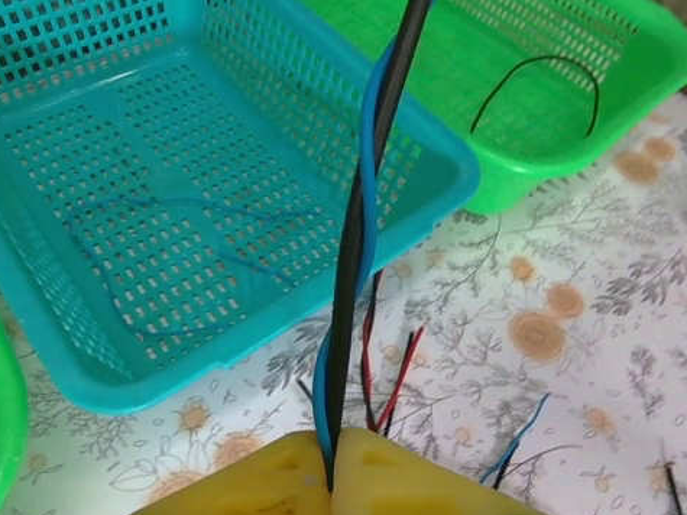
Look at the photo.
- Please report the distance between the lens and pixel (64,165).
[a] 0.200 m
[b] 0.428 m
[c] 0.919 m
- b
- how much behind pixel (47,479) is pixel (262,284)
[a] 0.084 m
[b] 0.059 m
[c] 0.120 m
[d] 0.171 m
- a
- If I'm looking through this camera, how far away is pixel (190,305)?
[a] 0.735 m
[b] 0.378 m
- b
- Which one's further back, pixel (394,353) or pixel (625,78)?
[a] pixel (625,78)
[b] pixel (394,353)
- a
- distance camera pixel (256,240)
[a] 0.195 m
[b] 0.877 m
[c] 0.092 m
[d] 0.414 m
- d
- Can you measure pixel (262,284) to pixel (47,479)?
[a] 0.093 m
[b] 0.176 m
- b
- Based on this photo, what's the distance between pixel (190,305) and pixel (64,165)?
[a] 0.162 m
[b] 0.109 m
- a
